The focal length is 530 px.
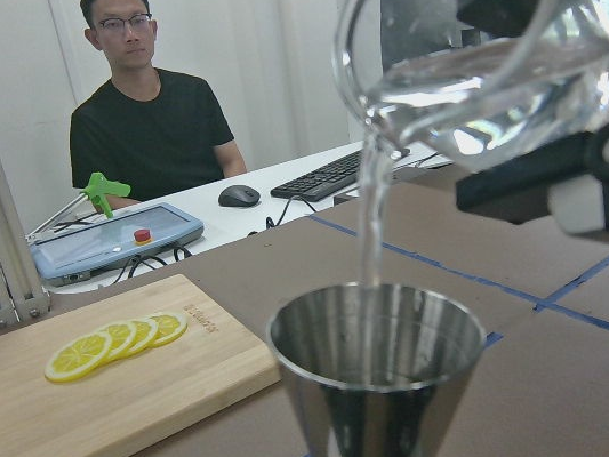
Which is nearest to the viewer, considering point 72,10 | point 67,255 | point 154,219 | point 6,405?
point 6,405

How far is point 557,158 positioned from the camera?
9.9 centimetres

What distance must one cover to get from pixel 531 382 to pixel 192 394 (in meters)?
0.26

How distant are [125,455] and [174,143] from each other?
1.37 m

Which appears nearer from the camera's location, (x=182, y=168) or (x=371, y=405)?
(x=371, y=405)

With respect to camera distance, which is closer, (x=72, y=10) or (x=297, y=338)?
(x=297, y=338)

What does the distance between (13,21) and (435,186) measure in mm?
2059

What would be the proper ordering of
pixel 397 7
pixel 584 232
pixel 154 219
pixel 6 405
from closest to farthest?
1. pixel 584 232
2. pixel 397 7
3. pixel 6 405
4. pixel 154 219

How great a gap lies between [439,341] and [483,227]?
59.4 centimetres

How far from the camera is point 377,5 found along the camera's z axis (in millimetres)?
118

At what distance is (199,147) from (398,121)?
1651 mm

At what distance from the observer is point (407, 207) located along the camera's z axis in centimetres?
79.9

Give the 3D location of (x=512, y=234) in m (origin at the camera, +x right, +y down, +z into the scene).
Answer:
(0.262, 0.008, 0.658)

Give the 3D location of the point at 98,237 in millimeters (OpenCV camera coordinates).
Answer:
(-409, 17, 1077)

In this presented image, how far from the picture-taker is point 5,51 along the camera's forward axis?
7.189ft

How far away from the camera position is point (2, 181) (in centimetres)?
55.3

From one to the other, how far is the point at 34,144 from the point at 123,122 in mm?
971

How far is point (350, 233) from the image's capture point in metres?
0.72

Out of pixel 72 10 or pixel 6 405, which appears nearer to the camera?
pixel 6 405

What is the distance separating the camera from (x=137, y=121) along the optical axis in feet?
5.27

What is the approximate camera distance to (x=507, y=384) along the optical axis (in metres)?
0.40

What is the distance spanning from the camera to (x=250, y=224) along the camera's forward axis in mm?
1119

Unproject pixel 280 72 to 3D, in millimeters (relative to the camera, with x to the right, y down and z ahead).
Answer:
(-118, -776, 2645)
